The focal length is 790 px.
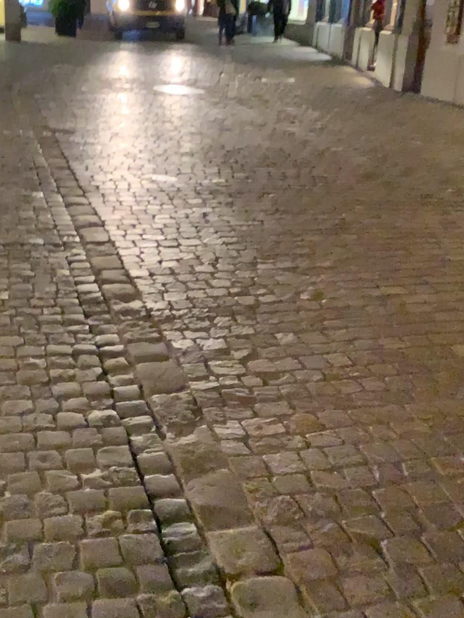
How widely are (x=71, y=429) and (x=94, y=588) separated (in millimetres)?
669

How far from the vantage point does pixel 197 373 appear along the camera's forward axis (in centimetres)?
279

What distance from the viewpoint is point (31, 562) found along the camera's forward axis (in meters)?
1.82

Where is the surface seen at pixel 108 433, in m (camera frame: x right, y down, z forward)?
(-0.37, 0.37, 2.37)

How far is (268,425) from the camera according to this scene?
98.0 inches

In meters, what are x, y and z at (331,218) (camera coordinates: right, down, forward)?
(0.59, -0.54, 4.69)

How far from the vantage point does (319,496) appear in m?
2.17

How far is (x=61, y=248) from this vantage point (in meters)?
3.88

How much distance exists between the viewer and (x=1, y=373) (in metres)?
2.63

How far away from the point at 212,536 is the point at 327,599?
319 mm

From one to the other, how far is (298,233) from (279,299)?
1.00 metres

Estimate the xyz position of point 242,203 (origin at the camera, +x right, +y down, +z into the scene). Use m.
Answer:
(0.06, -0.65, 4.85)

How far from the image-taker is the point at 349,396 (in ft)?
8.87

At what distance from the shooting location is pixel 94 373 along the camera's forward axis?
8.89 feet

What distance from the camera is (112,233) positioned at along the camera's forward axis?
13.7 feet
